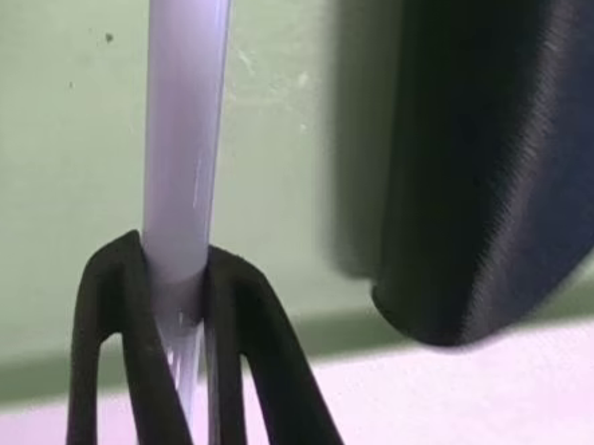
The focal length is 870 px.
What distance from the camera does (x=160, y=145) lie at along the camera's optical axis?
0.333ft

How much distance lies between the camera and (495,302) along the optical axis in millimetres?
205

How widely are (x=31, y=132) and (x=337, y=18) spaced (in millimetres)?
72

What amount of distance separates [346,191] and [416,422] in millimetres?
84

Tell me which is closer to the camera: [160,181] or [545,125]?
[160,181]

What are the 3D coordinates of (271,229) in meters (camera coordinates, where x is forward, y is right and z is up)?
(0.220, -0.007, -0.002)

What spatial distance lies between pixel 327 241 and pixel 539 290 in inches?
1.97

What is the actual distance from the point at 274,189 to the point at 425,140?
0.127ft

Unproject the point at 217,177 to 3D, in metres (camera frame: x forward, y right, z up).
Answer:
(0.209, -0.019, 0.011)

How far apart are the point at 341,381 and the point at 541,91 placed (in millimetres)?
103

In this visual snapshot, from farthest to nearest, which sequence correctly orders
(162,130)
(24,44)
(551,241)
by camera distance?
(551,241), (24,44), (162,130)

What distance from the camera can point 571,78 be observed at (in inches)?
7.27

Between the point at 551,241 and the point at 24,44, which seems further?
the point at 551,241

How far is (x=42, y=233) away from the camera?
19.9cm

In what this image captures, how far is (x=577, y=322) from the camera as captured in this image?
262 millimetres

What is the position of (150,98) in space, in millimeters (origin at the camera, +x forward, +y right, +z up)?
(100, -17, 14)

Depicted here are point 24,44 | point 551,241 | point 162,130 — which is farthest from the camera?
point 551,241

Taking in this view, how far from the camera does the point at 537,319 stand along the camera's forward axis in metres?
0.258

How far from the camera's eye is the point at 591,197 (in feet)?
0.675

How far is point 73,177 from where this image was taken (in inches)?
7.72

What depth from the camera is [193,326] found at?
0.384 ft

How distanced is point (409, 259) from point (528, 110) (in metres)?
0.043
